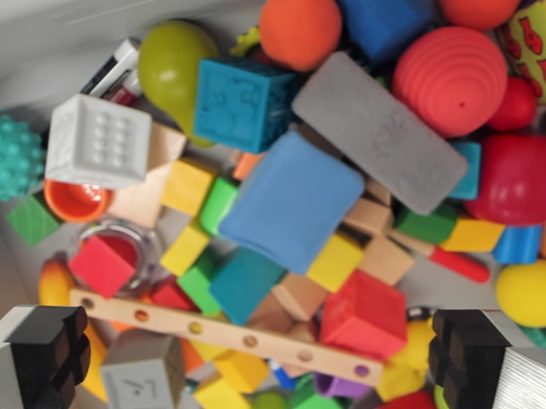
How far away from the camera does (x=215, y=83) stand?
302 mm

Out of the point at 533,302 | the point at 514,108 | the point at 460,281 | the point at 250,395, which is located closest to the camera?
the point at 514,108

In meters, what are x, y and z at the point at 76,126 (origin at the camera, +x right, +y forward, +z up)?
(-0.140, 0.299, 0.055)

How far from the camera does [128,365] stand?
362 mm

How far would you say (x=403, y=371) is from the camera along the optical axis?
0.412 metres

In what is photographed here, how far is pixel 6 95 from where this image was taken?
0.362 meters

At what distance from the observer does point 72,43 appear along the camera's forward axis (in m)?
0.330

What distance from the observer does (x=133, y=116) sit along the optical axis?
32.5cm

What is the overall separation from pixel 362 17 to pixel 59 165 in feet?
0.781

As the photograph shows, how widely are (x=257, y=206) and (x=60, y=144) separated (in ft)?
0.487

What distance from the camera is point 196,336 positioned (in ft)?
1.273

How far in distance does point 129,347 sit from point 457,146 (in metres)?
0.322

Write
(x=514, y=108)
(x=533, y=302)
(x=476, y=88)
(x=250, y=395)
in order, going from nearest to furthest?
1. (x=476, y=88)
2. (x=514, y=108)
3. (x=533, y=302)
4. (x=250, y=395)

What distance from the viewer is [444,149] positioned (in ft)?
1.014

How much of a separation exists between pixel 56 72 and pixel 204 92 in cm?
14.1

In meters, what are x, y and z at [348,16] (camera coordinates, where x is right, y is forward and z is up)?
(0.049, 0.310, 0.136)

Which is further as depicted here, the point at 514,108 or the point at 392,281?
the point at 392,281

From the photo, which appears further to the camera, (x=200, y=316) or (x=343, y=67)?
(x=200, y=316)

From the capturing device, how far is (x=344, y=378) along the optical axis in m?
0.391

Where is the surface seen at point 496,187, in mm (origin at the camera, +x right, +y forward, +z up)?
(164, 329, 15)

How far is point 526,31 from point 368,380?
1.002ft

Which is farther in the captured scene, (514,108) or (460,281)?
(460,281)

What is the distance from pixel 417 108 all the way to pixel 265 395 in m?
0.321
